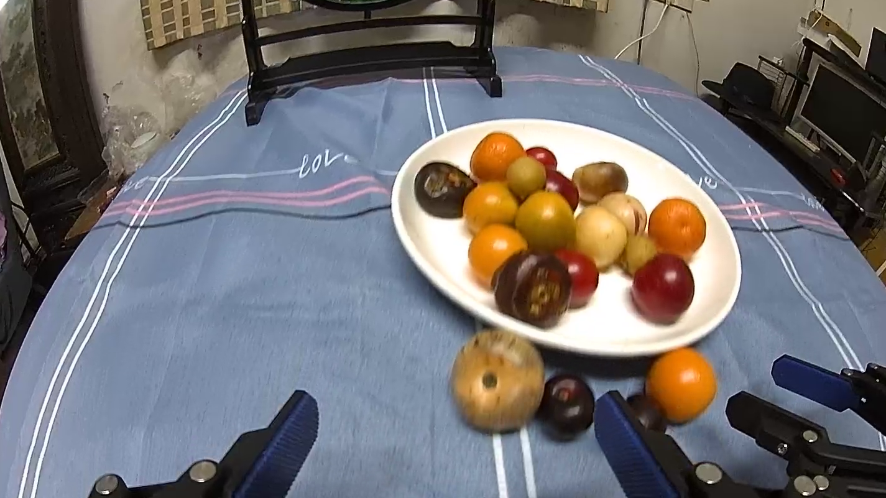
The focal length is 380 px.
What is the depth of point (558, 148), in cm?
33.5
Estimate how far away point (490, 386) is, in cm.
16.4
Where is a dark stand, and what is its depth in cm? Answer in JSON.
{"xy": [452, 61], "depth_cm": 49.9}
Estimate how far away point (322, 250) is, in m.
0.25
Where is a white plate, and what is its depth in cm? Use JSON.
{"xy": [608, 327], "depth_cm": 21.1}
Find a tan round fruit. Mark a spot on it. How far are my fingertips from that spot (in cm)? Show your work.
Where the fingertips would meet: pixel (453, 388), depth ≈ 13.1 cm
Tan round fruit: pixel (497, 372), depth ≈ 16.4 cm
Forward = object depth − fingertip depth = 16.4 − 13.1 = 3.3 cm
Right of the fingertips ≈ 1.9 cm
Down from the fingertips ≈ 0.2 cm
Distance = √(forward² + right² + down²) = √(3.3² + 1.9² + 0.2²) = 3.8 cm
